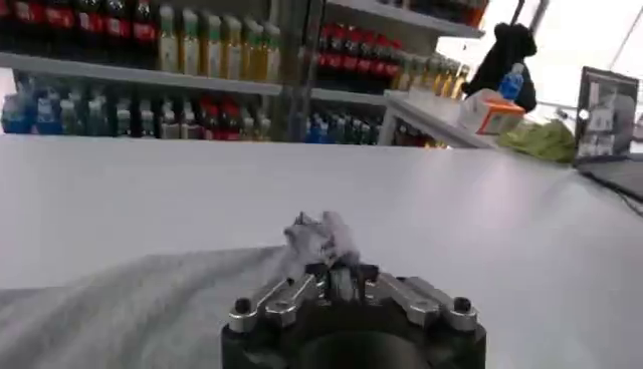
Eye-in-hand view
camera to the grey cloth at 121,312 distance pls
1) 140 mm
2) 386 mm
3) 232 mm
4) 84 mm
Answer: 3
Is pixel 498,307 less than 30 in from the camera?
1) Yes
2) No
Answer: 1
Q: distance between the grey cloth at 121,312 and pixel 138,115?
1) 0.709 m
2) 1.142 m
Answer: 2
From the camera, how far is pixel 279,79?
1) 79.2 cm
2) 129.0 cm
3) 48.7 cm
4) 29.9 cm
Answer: 2
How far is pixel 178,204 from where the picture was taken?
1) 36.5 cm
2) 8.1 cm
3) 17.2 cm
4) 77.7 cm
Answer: 1
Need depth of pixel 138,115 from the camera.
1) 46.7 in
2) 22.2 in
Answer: 1
